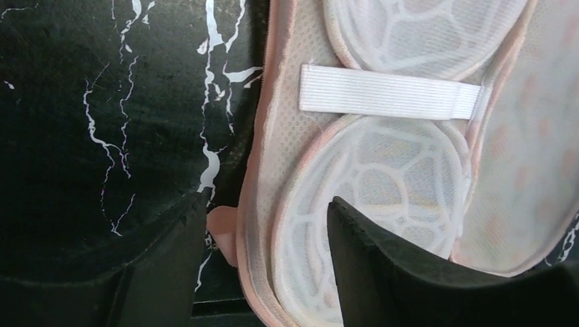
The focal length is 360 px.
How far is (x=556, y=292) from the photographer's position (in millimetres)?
36

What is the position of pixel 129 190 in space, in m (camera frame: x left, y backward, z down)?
(0.074, -0.163, 0.013)

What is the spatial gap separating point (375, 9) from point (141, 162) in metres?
0.141

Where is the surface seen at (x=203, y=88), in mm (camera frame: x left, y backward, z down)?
(40, -166, -35)

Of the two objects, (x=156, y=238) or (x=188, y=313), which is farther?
(x=188, y=313)

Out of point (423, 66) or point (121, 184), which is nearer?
point (121, 184)

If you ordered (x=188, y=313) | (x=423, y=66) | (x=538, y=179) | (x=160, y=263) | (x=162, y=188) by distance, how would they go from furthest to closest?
(x=538, y=179)
(x=423, y=66)
(x=162, y=188)
(x=188, y=313)
(x=160, y=263)

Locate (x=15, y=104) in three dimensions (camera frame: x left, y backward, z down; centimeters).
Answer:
(10.5, -13.1, -2.3)

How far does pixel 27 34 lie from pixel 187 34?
6.0 cm

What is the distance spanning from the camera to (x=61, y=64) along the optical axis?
0.135 m

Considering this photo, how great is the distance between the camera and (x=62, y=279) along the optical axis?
62 millimetres

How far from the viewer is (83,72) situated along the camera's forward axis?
0.140m

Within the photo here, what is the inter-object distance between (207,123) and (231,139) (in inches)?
0.61

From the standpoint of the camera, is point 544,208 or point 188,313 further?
point 544,208

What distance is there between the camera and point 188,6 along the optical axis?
0.496 feet

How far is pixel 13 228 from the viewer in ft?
0.472

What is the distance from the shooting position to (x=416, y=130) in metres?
0.231

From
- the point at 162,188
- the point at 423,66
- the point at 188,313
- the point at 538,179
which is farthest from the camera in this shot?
the point at 538,179

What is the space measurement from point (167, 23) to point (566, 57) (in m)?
0.311

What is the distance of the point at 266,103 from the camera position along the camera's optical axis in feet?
0.583

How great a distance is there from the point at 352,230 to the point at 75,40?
125mm

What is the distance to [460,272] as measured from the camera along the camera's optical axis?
0.074 meters

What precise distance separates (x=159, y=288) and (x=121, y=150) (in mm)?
90
